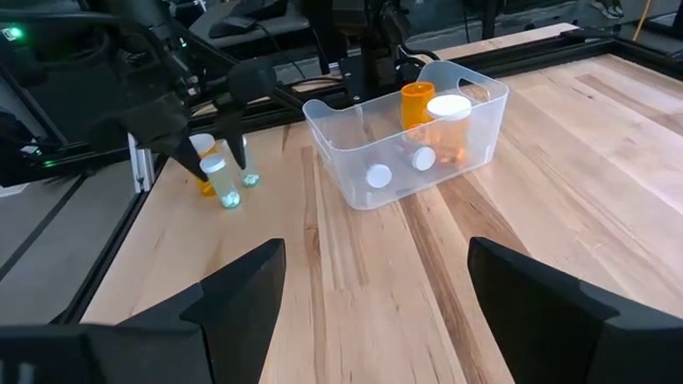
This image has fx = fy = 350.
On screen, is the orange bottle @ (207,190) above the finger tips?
Yes.

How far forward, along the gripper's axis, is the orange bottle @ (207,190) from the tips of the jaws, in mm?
299 millimeters ahead.

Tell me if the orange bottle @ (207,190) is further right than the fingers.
no

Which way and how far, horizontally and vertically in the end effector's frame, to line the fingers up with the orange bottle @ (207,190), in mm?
You'd move 184 millimeters to the left and 90 millimeters down.

